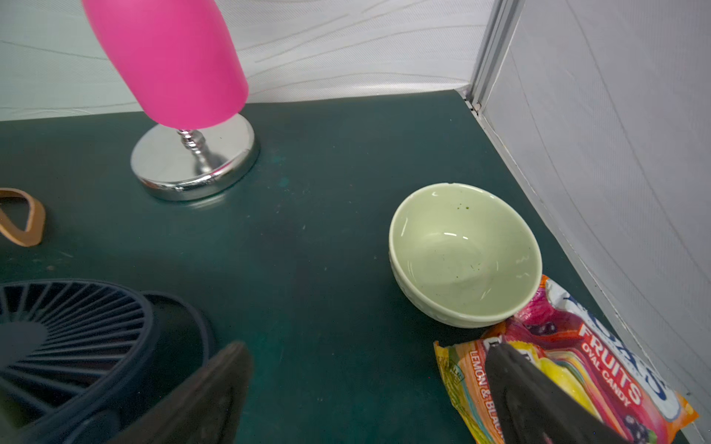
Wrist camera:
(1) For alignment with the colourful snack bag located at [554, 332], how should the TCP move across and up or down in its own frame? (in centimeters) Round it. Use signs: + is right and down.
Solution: 13, 5
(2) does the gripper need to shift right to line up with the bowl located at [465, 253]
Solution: Yes.
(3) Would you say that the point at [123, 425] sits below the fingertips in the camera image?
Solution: Yes.
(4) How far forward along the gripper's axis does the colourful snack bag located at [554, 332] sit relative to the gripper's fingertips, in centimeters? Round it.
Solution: 6
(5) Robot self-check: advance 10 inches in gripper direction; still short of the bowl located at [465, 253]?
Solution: No.
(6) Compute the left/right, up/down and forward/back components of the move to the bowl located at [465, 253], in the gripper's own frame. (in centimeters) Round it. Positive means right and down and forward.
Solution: 10, 5, 14
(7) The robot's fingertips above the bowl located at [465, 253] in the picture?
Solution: No.
